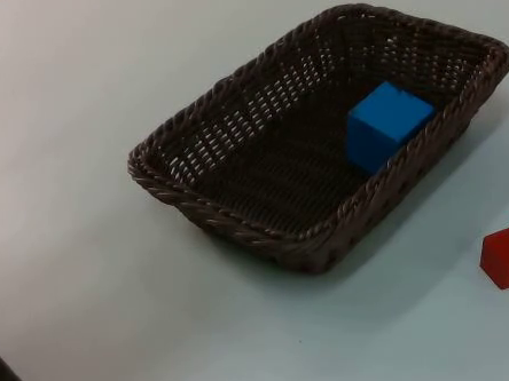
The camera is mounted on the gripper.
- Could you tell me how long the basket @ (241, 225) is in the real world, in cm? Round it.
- 28 cm
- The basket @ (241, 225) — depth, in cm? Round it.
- 47 cm
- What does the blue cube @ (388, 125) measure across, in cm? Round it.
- 7 cm
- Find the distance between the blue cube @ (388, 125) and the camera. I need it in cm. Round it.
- 53 cm
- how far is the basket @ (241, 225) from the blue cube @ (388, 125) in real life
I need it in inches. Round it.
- 6 in
